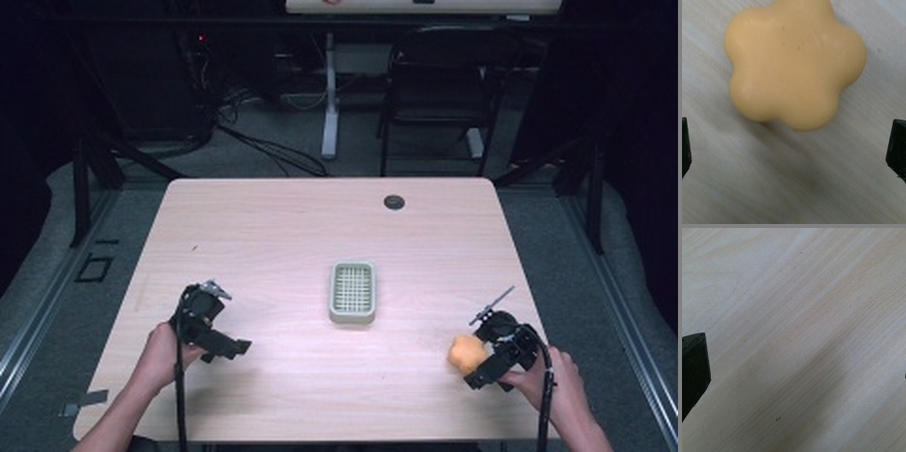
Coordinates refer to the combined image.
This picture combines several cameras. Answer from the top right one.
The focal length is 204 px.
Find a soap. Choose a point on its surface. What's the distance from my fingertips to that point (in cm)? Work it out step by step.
Where the fingertips would meet: pixel (786, 123), depth ≈ 11.2 cm
Soap: pixel (796, 64), depth ≈ 9.1 cm
Forward = object depth - fingertip depth = 9.1 - 11.2 = -2.1 cm
Right of the fingertips ≈ 0.3 cm
Down from the fingertips ≈ -2.8 cm
Total distance = sqrt(forward^2 + right^2 + down^2) = sqrt((-2.1)^2 + 0.3^2 + (-2.8)^2) = 3.5 cm
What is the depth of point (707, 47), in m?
0.123
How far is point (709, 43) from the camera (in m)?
0.123
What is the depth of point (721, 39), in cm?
12.2
